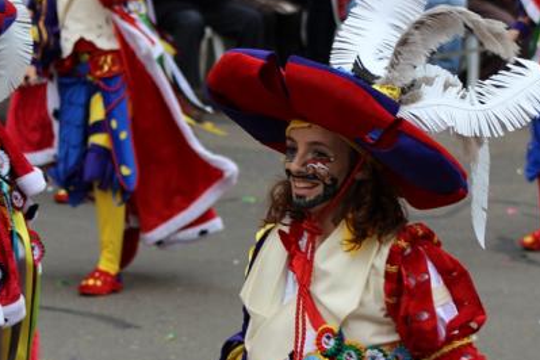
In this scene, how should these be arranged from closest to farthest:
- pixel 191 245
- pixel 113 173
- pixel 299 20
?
pixel 113 173 → pixel 191 245 → pixel 299 20

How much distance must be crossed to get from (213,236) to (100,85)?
1825mm

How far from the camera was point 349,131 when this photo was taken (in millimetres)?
3336

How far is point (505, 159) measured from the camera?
12.1m

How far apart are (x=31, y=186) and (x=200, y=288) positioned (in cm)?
396

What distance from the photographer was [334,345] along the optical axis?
135 inches

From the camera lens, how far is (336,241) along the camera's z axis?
3.50 metres

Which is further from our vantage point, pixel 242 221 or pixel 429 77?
pixel 242 221

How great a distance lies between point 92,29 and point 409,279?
14.6 feet

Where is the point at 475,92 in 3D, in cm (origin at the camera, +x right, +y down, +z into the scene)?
(40, -17, 349)

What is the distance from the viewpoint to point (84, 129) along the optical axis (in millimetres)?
7717

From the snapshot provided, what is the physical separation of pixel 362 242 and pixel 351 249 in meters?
0.02

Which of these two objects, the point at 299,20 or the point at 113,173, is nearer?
the point at 113,173

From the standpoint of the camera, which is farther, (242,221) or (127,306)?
(242,221)

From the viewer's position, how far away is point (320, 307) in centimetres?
345

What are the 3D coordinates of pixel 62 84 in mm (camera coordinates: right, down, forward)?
(-893, -411, 7751)

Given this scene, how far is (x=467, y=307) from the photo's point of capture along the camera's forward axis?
3.36 metres

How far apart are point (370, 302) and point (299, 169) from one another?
0.29 metres

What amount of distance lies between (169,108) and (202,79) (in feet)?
18.1

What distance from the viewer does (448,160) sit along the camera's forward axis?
3319mm

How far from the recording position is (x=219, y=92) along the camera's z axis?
3.53 metres

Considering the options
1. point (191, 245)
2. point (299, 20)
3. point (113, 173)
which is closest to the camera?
point (113, 173)

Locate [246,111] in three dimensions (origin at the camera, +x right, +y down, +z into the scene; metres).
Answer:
(-0.05, -0.14, 3.56)
